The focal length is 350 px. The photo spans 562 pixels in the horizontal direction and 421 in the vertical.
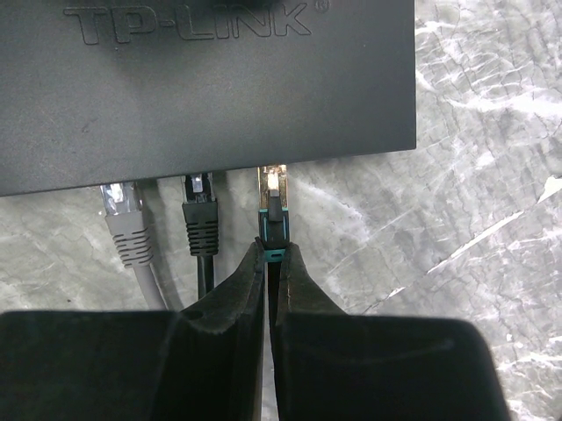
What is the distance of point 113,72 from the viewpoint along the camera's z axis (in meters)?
0.110

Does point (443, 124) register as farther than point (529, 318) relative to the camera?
No

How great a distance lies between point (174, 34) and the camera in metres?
0.111

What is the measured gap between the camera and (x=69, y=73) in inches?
4.22

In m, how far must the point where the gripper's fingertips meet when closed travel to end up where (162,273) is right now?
0.050

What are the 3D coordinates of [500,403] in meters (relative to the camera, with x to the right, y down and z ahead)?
(0.018, 0.017, 0.029)

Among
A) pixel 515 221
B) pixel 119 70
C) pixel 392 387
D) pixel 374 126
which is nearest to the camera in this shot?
pixel 392 387

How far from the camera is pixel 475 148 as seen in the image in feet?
0.564

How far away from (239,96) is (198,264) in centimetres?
6.8

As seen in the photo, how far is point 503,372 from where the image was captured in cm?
20.7

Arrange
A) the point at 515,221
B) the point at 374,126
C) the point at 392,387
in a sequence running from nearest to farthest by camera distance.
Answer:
the point at 392,387 → the point at 374,126 → the point at 515,221

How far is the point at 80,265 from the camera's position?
0.469 feet

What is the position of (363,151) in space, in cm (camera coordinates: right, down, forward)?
(2.9, -2.2, 13.3)

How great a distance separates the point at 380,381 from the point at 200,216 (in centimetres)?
11.1

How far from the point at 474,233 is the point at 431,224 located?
27 millimetres

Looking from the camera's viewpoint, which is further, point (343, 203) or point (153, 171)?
point (343, 203)

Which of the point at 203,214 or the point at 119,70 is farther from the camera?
the point at 203,214

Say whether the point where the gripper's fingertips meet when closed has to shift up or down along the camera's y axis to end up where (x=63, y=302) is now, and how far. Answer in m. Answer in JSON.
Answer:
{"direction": "down", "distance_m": 0.021}

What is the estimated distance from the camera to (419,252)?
177 millimetres

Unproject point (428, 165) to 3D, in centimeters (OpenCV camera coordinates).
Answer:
(6.9, -2.1, 16.8)

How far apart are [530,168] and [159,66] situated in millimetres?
187

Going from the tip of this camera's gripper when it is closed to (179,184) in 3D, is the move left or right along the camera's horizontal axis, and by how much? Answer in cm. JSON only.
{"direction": "left", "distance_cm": 4.0}

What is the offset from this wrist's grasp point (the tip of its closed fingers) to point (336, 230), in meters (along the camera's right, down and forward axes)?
(0.029, -0.008, 0.015)

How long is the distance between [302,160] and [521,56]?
12.9 cm

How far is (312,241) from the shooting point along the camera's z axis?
0.535 feet

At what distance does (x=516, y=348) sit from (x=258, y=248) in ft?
0.590

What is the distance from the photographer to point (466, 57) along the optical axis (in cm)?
16.1
